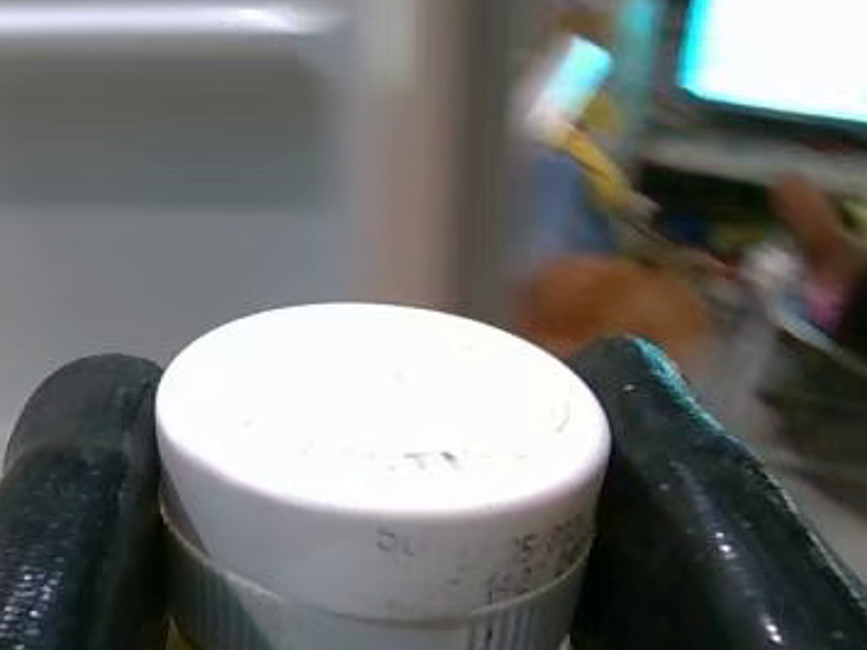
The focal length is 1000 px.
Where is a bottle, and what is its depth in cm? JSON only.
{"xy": [381, 468], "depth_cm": 7.1}
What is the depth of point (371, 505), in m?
0.068
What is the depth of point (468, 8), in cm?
32.0
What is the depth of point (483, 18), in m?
0.326
